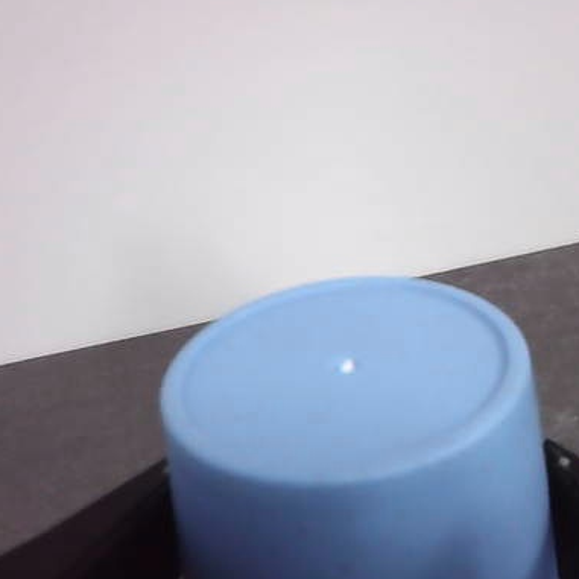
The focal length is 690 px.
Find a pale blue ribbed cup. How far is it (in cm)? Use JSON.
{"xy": [353, 432], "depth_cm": 9.1}
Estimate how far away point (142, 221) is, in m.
0.625
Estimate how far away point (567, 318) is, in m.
0.676
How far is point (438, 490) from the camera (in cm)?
8.7
